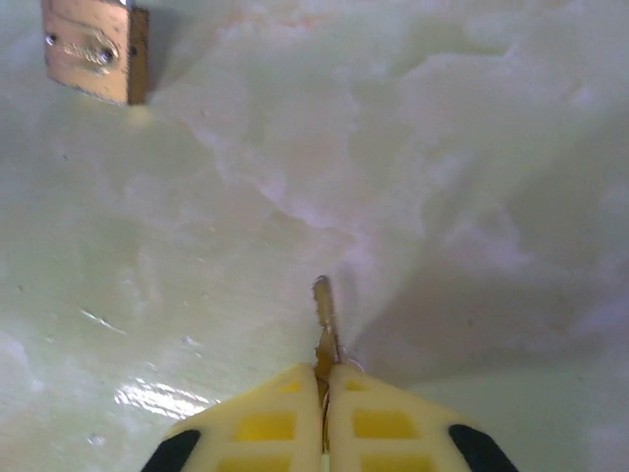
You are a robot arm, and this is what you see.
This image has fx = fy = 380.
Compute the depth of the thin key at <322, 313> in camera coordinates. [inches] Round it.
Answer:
4 inches
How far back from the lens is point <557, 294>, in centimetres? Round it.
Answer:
9 centimetres
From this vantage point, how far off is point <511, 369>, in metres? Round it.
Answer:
0.09 metres
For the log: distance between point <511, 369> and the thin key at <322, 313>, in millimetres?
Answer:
48 millimetres
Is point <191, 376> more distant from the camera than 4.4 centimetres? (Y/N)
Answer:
Y
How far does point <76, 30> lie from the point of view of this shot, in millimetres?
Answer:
102 millimetres
